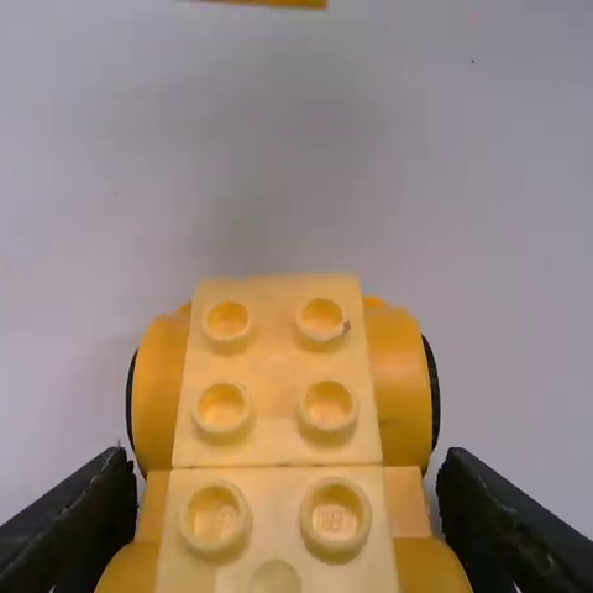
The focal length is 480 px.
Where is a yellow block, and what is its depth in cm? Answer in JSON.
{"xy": [278, 389], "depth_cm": 7.9}
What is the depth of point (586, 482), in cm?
10.4
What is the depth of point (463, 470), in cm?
8.3
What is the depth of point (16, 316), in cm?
14.0
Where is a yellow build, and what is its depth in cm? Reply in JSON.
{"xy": [282, 413], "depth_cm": 7.7}
